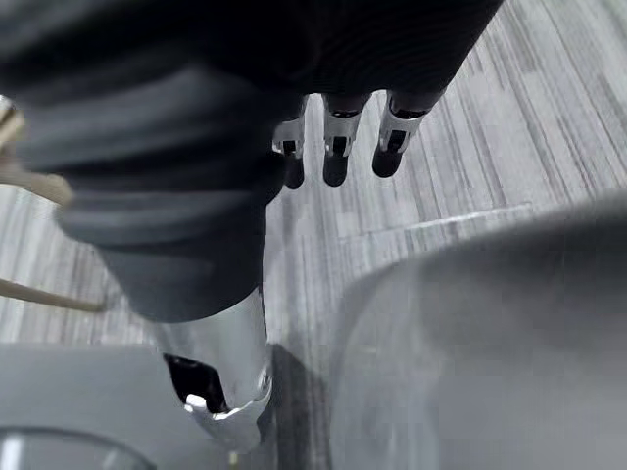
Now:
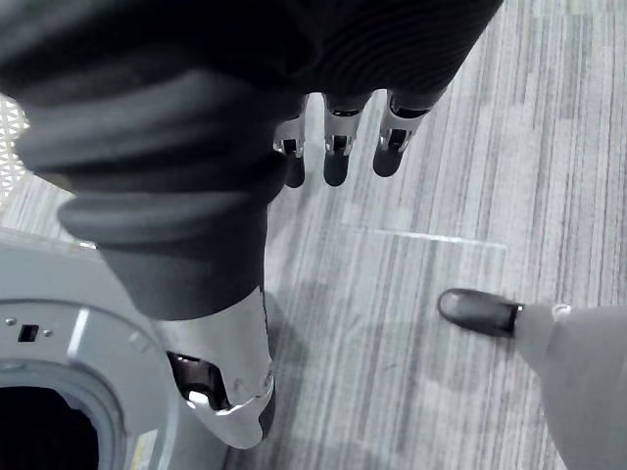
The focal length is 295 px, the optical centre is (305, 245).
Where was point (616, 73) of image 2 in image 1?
[556, 22]
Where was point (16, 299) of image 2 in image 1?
out of view
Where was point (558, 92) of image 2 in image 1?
[511, 52]
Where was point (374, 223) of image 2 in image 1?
[377, 226]
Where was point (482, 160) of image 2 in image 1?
[465, 130]
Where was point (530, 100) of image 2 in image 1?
[487, 66]
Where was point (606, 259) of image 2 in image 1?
out of view
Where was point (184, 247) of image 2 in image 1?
on the gripper
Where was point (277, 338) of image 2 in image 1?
[305, 399]
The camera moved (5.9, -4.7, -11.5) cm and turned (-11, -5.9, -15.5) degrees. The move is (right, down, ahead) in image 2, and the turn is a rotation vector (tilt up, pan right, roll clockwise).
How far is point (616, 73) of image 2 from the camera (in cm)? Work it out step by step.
In image 1: (556, 22)
Lens distortion: too large to triangulate
Depth ≈ 52.6 cm
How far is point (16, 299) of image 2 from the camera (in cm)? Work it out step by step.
In image 1: out of view, so can't triangulate
Depth ≈ 26.7 cm
